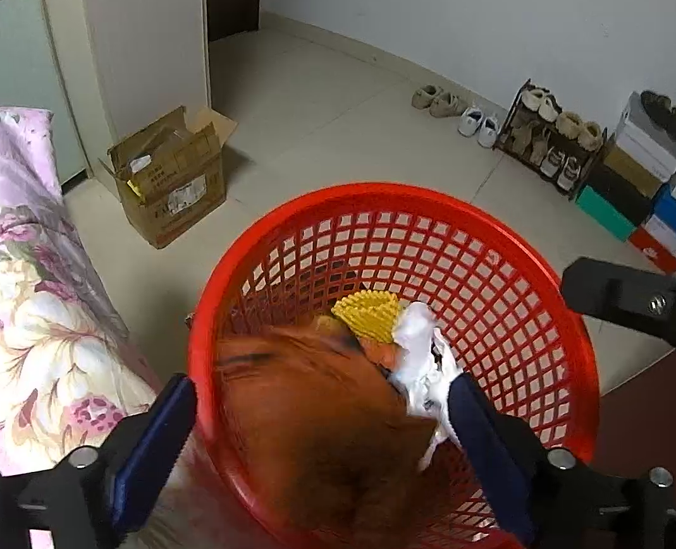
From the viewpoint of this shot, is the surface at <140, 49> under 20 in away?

No.

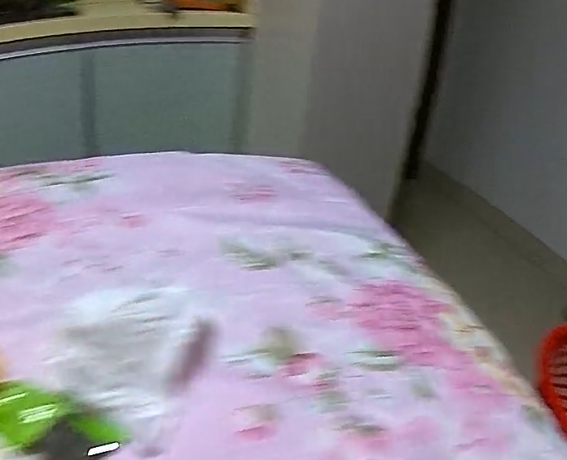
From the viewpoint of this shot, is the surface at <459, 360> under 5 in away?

No.

